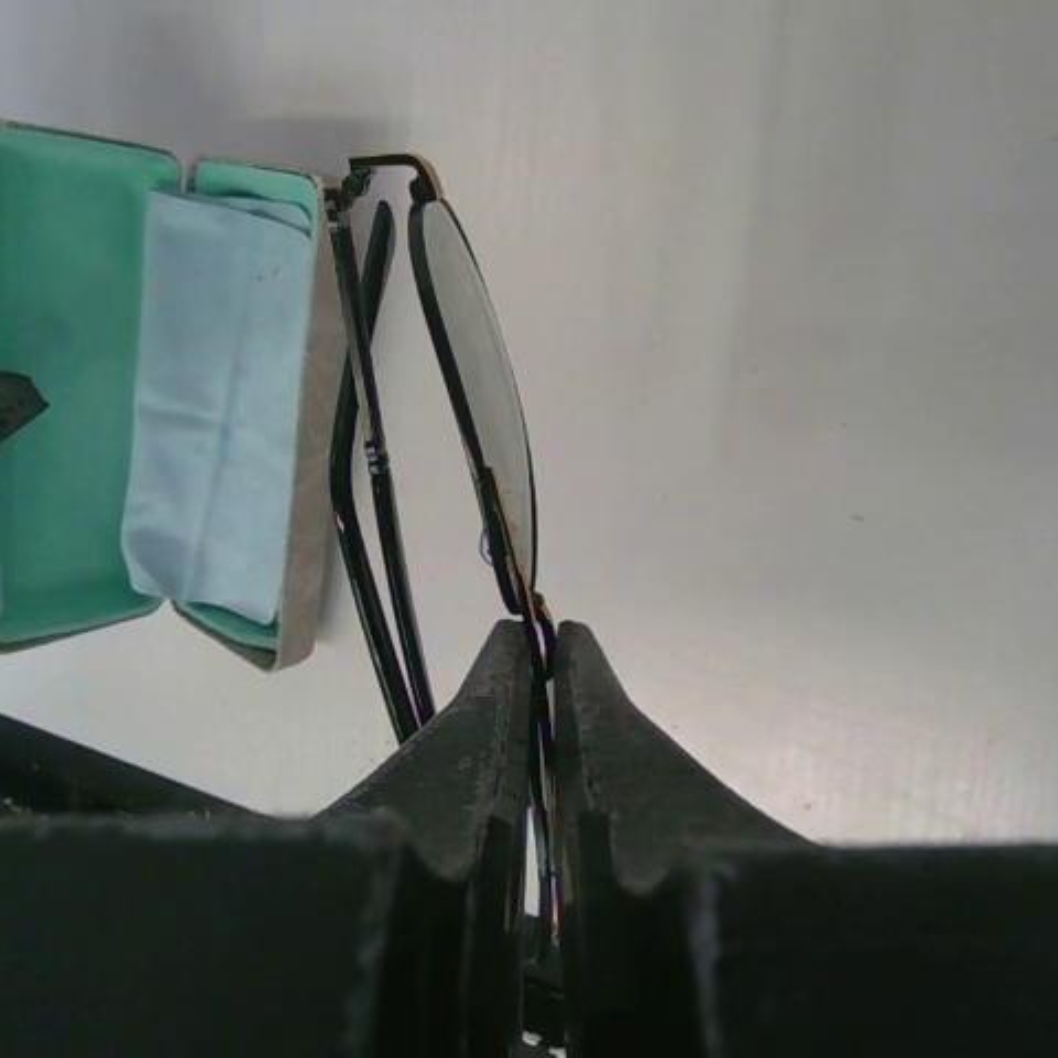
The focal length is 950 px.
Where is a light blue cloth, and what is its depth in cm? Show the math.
Location: (225, 243)
Opposite edges: (201, 602), (233, 200)
Size in the image = sqrt((233 - 201)**2 + (602 - 200)**2) = 403 px
Actual size ~ 13.1 cm
Depth = focal length * actual size / size in the image = 950 * 13.1 / 403 = 30.9 cm
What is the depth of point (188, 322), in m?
0.30
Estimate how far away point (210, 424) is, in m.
0.31
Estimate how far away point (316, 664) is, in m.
0.34
